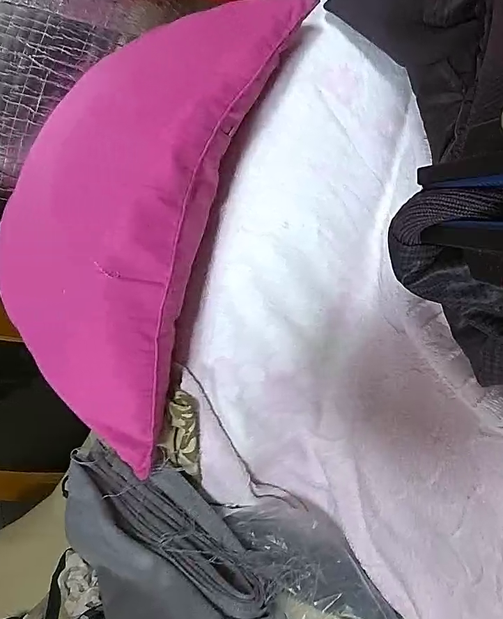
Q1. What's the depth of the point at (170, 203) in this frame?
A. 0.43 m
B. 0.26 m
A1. B.

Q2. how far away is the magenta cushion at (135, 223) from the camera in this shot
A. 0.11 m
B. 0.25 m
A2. B.

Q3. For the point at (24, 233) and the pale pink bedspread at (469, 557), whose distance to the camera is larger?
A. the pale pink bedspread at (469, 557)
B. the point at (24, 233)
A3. B.

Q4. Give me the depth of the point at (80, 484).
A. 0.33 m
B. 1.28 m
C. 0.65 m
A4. A.

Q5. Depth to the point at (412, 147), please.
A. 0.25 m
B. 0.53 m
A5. A.

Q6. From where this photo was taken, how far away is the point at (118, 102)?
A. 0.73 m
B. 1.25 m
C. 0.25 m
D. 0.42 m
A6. C.

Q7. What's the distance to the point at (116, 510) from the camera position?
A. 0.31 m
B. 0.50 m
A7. A.

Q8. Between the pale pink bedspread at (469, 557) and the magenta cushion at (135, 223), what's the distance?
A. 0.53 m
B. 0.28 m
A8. B.

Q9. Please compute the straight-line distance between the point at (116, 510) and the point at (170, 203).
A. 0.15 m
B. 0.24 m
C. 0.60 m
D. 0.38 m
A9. B.

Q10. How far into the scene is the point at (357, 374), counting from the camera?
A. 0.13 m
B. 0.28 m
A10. B.

